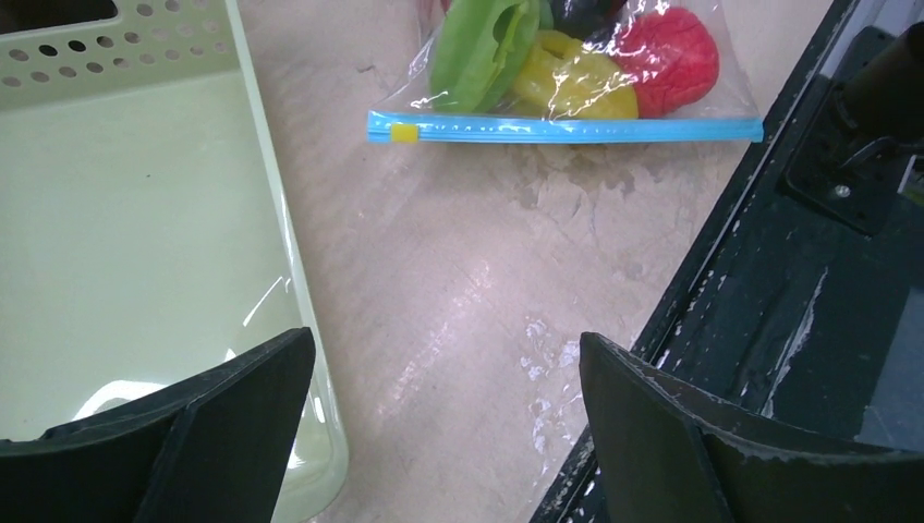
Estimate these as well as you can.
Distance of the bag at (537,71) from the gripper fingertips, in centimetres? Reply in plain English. The straight-line distance between the gripper tips and the bag at (537,71) is 21.0 centimetres.
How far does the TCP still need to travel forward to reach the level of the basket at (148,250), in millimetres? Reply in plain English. The axial distance from the jaws to the basket at (148,250) is 104 millimetres.
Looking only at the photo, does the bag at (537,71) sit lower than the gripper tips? No.
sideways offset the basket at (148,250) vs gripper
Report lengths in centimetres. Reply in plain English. The left-right offset of the basket at (148,250) with respect to the end effector is 17.7 centimetres left.
